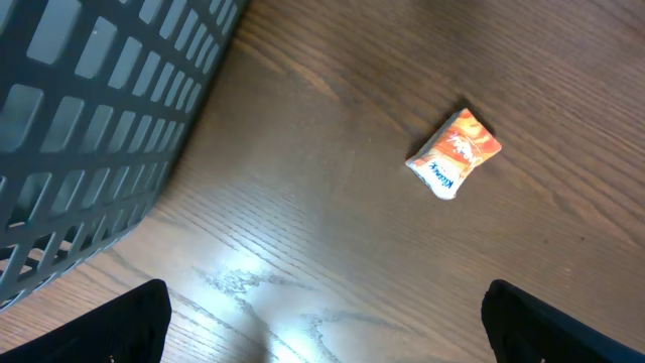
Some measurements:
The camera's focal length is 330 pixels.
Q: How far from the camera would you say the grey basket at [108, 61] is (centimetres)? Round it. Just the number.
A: 15
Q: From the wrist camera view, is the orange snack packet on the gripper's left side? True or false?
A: False
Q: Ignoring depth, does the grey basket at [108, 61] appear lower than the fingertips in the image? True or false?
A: False
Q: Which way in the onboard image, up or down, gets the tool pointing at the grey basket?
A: up
